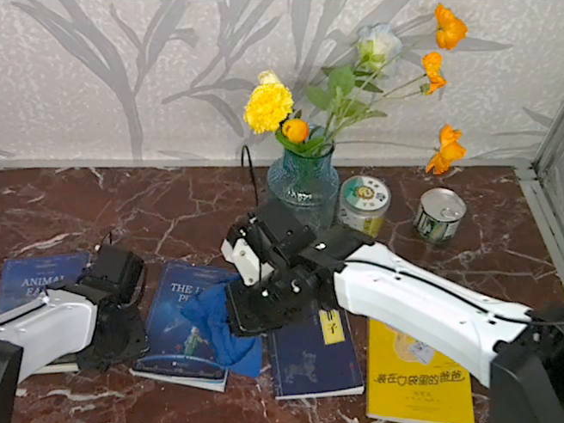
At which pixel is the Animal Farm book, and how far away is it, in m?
(21, 279), 1.055 m
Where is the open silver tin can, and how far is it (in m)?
(440, 213), 1.088 m
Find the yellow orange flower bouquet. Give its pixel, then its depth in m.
(452, 149), 0.918 m
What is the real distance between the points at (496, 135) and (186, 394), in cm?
78.3
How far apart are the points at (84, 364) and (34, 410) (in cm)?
12.4
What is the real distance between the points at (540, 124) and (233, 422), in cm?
81.5
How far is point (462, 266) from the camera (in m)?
1.086
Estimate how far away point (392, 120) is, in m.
1.207
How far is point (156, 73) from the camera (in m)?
1.120
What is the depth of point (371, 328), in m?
0.986
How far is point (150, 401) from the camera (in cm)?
93.2
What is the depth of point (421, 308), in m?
0.564
